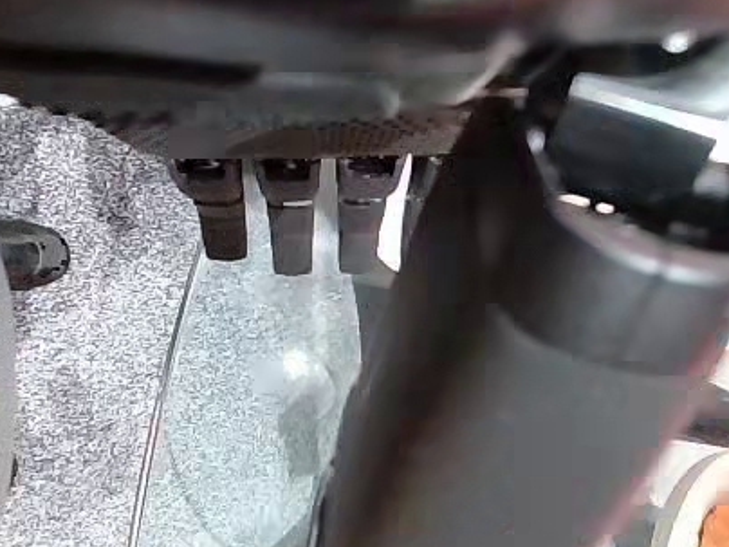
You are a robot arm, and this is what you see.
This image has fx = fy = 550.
Operator: For pixel (x=145, y=74) and pixel (x=11, y=533), whose distance to the camera is larger?
Robot: Pixel (x=11, y=533).
Operator: Which is at less depth: pixel (x=213, y=228) or pixel (x=520, y=405)?
Robot: Pixel (x=520, y=405).
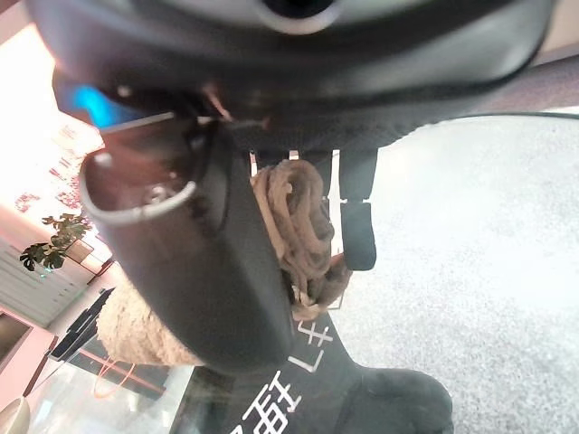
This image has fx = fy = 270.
Operator: For pixel (x=490, y=198) and pixel (x=171, y=324), whose distance to the camera is larger?
Robot: Pixel (x=490, y=198).
Operator: Which is at less depth: pixel (x=489, y=412) or pixel (x=562, y=223)?
Robot: Pixel (x=489, y=412).
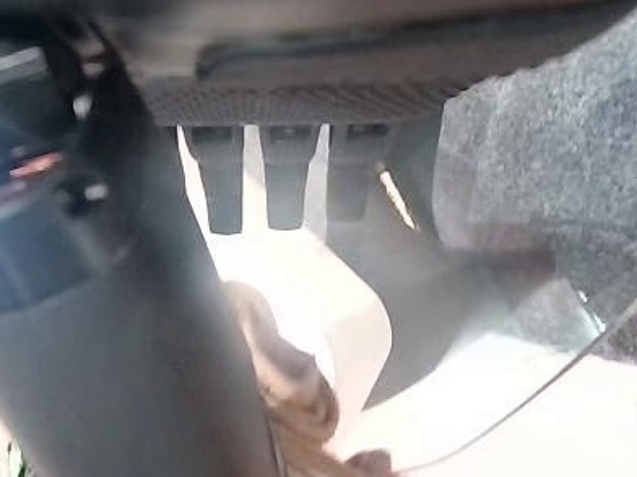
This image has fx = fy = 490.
Operator: For pixel (x=290, y=122) and pixel (x=197, y=54), whose distance to the camera is larger?
Robot: Pixel (x=290, y=122).
Operator: Which is at less depth: pixel (x=80, y=391) or pixel (x=345, y=138)?
Robot: Pixel (x=80, y=391).
